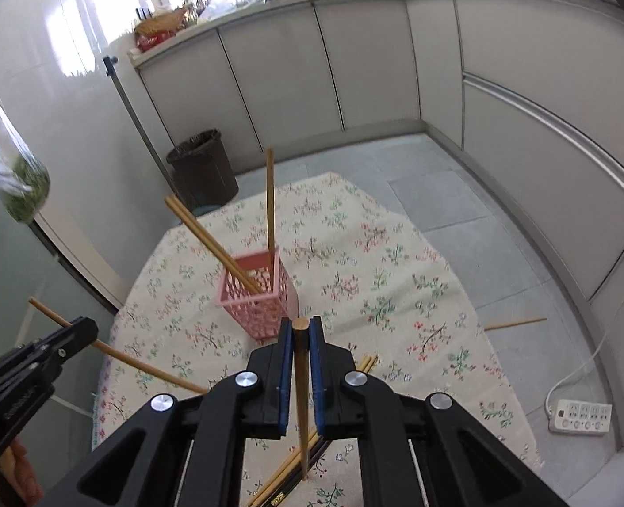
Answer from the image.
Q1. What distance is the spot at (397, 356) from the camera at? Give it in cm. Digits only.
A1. 30.5

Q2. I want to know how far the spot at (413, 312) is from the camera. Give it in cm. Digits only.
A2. 33.9

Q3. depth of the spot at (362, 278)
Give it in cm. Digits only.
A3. 39.9

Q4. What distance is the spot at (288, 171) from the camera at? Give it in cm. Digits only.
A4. 122.6

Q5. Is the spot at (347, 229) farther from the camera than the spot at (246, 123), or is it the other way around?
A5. spot at (246, 123)

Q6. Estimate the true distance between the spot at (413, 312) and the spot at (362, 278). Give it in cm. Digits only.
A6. 9.5

